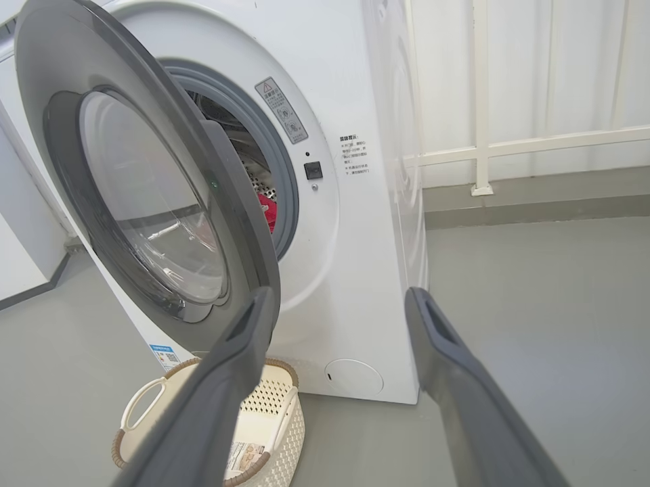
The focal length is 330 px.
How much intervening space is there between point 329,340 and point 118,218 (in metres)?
0.40

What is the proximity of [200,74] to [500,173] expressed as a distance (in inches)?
39.37

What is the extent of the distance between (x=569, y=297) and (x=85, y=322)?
138.9cm

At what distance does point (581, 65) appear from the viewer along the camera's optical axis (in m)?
0.83

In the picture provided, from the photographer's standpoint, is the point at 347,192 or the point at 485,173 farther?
the point at 485,173

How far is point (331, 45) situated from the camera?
315mm

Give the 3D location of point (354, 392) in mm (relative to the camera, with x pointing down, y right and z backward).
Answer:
(258, 53, -562)

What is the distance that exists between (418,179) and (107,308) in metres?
1.11

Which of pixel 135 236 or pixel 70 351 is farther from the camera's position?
pixel 70 351

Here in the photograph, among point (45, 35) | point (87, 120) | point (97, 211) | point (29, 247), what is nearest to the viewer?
point (45, 35)

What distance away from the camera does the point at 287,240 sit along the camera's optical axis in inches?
18.38

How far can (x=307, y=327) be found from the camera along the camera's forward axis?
51.9cm

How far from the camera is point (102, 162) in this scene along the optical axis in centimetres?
48.1

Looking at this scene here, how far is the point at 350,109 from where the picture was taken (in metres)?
0.34

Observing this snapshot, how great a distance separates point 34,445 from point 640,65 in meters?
1.70

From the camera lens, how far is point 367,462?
49.0 centimetres

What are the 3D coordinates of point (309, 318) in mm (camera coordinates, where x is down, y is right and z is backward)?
(116, -21, -507)

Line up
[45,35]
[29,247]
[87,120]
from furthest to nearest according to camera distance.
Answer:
[29,247] > [87,120] > [45,35]

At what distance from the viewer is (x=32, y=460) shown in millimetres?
629

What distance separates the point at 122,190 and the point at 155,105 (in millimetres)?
330

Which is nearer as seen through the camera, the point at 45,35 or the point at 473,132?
the point at 45,35

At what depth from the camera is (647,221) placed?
83.1cm

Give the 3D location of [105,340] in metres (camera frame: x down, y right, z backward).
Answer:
(0.288, -0.647, -0.961)
